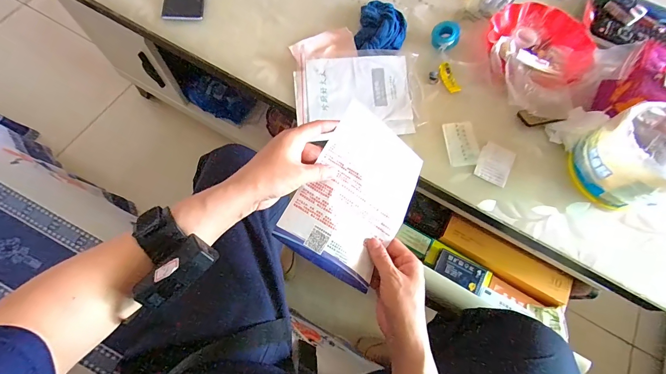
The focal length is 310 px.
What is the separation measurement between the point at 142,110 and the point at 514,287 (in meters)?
1.25

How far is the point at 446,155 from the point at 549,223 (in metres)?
0.20

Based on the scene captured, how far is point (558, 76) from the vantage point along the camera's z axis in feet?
1.86

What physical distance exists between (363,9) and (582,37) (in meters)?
0.44

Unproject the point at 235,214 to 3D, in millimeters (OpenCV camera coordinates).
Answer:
(-101, 29, 319)

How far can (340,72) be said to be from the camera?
1.898ft

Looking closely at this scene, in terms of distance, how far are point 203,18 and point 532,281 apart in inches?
33.97

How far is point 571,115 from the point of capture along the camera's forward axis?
565 millimetres

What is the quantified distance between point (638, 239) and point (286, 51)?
71.4cm

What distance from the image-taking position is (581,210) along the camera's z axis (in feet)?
1.74

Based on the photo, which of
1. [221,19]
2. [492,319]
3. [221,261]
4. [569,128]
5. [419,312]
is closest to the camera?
[419,312]

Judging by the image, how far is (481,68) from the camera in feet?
1.99

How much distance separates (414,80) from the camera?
0.59m

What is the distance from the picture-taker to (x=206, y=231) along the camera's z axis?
306mm

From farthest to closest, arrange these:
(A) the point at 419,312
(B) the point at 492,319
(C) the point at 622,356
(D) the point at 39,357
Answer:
(C) the point at 622,356 → (B) the point at 492,319 → (A) the point at 419,312 → (D) the point at 39,357

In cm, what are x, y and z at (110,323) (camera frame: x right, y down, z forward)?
(-20.1, 12.3, 28.0)

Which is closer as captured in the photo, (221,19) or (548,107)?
(548,107)

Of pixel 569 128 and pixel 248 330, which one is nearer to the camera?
pixel 248 330

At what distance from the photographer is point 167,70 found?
2.597 feet

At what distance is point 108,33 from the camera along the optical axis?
908 millimetres

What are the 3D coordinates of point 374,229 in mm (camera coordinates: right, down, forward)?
(52, 53, 391)

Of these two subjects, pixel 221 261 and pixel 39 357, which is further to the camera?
pixel 221 261

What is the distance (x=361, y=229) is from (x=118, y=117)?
108.6 cm
